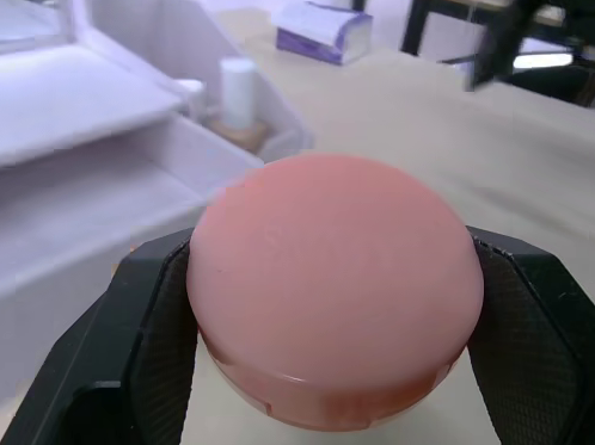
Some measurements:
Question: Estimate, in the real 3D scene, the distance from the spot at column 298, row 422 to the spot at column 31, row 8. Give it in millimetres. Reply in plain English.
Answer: It's about 351 millimeters.

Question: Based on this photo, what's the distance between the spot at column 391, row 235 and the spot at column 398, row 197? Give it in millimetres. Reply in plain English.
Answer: Around 10 millimeters, point to point.

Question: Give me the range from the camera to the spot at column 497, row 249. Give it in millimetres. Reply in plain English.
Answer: 80 millimeters.

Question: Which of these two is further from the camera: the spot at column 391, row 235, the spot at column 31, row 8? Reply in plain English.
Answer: The spot at column 31, row 8, by depth.

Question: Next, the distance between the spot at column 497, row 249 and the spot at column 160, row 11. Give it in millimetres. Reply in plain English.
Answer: I get 402 millimeters.

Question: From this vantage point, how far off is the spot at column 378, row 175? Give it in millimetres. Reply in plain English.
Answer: Close to 91 millimeters.

